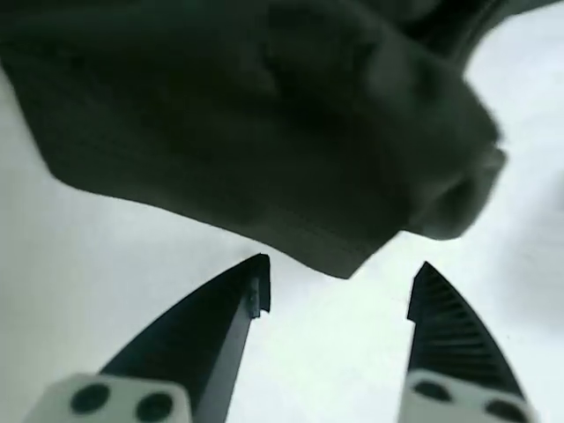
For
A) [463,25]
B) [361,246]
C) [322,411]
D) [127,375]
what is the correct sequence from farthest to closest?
1. [322,411]
2. [361,246]
3. [463,25]
4. [127,375]

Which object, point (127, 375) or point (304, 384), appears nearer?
point (127, 375)

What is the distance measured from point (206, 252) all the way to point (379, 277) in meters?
0.064

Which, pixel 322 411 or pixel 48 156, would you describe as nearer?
pixel 48 156

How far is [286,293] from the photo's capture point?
0.150m

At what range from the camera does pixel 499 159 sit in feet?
0.424

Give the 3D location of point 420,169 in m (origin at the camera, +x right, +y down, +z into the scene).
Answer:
(0.040, -0.013, 0.122)

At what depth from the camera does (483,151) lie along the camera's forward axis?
0.123 metres

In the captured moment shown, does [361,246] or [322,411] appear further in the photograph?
[322,411]

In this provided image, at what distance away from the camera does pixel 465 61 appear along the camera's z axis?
0.118m

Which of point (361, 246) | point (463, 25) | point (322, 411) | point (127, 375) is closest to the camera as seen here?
point (127, 375)

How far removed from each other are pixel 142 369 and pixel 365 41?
99 mm

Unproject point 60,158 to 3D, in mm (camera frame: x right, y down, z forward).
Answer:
(-75, -17, 130)

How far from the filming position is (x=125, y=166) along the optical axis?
0.424 feet

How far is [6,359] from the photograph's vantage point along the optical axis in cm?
16.2

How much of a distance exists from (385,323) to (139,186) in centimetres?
10.4

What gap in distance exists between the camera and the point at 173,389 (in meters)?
0.074

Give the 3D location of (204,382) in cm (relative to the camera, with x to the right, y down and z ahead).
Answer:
(-1.8, 3.5, 8.1)

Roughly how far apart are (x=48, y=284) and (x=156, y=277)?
0.041 metres

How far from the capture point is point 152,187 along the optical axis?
0.438ft

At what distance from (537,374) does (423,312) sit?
3.87 inches

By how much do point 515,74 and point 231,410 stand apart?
16.6cm

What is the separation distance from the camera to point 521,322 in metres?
0.154
